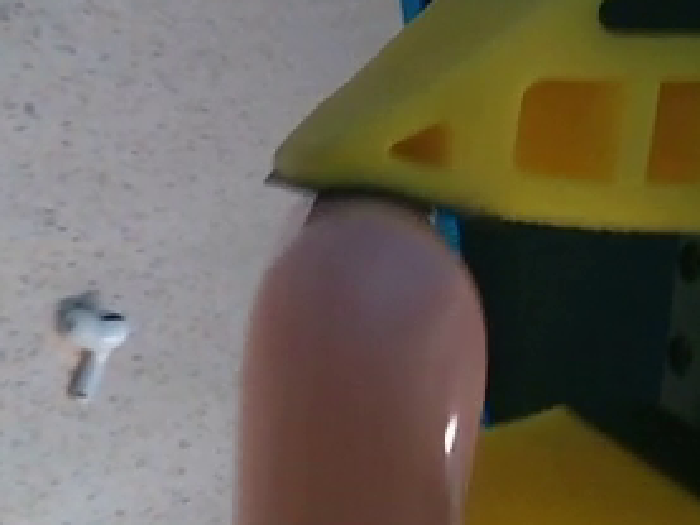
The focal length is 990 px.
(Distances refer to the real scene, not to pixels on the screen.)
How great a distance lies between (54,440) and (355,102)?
0.236 meters

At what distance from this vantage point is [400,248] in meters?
0.084

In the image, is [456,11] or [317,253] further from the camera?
[456,11]

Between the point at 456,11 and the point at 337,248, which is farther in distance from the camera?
the point at 456,11

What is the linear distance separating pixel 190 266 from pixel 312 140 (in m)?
0.297

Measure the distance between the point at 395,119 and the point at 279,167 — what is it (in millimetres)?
15

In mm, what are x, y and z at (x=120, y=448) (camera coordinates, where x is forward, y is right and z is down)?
(342, -82, 66)

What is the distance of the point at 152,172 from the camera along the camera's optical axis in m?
0.379

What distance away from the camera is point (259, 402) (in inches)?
3.33

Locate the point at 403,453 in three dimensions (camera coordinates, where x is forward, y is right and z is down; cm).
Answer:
(8.1, 0.4, 1.5)

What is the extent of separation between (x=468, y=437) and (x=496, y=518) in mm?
49

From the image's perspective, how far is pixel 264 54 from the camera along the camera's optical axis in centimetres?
47.5

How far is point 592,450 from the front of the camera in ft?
0.505

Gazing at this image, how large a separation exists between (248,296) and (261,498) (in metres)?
0.356

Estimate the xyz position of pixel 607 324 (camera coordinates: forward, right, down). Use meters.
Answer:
(0.725, 0.178, 0.044)

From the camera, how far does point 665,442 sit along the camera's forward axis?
0.157 m

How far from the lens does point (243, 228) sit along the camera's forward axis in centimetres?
44.0

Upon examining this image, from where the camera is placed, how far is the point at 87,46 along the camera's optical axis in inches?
13.69

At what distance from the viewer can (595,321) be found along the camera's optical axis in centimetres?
72.8

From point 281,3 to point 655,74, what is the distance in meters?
0.418
